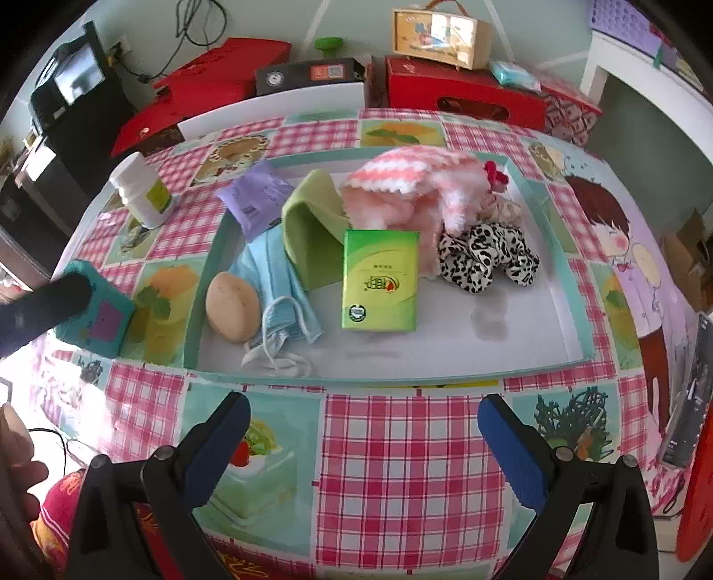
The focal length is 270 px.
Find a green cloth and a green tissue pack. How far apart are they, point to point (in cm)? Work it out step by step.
Green cloth: pixel (315, 222), depth ~ 17.6 cm
Green tissue pack: pixel (379, 284), depth ~ 16.4 cm
Offset across the image ~ 6.1 cm
Depth offset = 17.6 - 16.4 = 1.2 cm
Straight-line distance = sqrt(offset across the image**2 + depth offset**2) = sqrt(6.1**2 + 1.2**2) = 6.2 cm
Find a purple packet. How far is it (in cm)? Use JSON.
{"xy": [256, 196], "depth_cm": 20.7}
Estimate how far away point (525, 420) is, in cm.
15.5
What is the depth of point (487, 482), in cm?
14.0
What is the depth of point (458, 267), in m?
0.184
